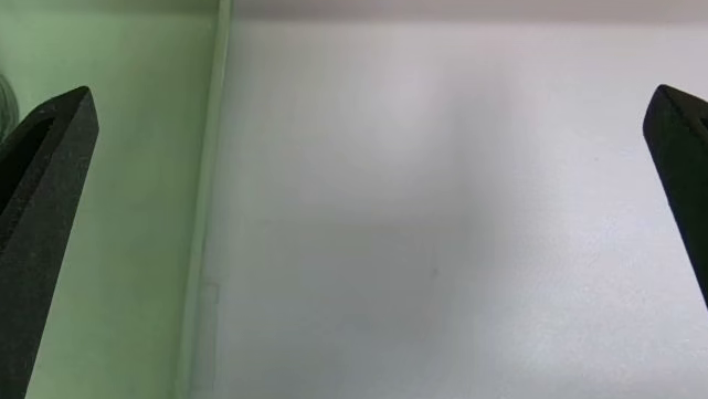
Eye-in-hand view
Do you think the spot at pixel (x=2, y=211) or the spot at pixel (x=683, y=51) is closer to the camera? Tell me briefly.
The spot at pixel (x=2, y=211) sits closer.
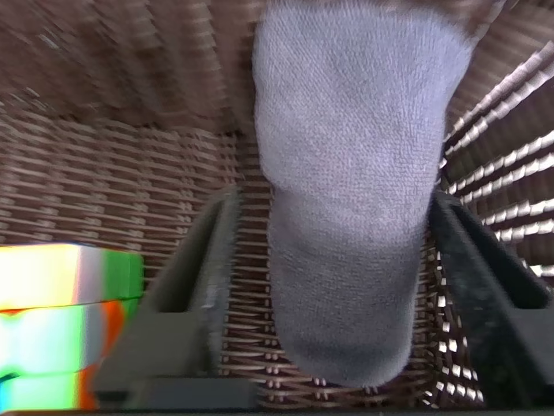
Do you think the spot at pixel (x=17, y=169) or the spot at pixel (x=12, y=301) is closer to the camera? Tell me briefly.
The spot at pixel (x=12, y=301) sits closer.
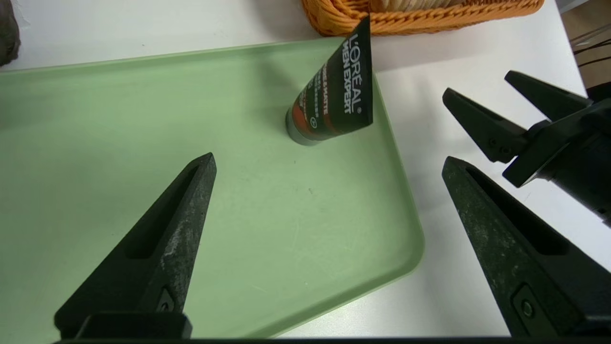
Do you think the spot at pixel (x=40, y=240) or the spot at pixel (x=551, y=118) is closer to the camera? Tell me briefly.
The spot at pixel (x=40, y=240) sits closer.
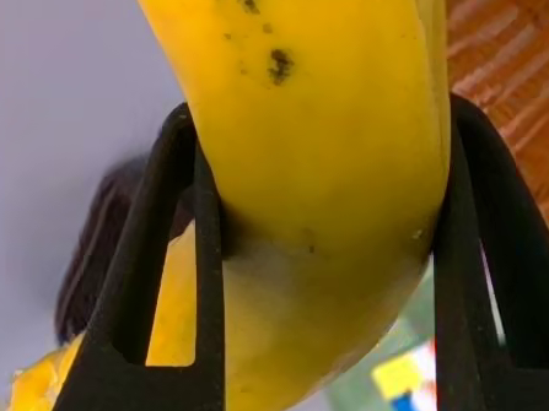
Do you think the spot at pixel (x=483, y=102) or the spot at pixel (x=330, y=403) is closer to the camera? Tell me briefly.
The spot at pixel (x=483, y=102) sits closer.
